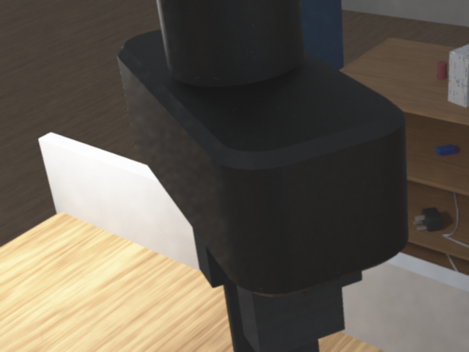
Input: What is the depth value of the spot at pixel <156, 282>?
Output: About 90.6 centimeters.
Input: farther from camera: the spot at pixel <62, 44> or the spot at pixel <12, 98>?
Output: The spot at pixel <62, 44>.
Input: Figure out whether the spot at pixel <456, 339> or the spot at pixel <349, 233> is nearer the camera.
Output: The spot at pixel <349, 233>.
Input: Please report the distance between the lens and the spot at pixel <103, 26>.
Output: About 430.5 centimeters.
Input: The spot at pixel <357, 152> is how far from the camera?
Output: About 22.2 centimeters.
